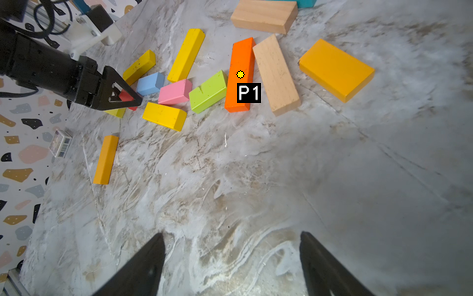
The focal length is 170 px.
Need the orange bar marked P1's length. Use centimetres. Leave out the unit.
9.1
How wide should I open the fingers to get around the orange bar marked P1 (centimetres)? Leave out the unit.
3.1
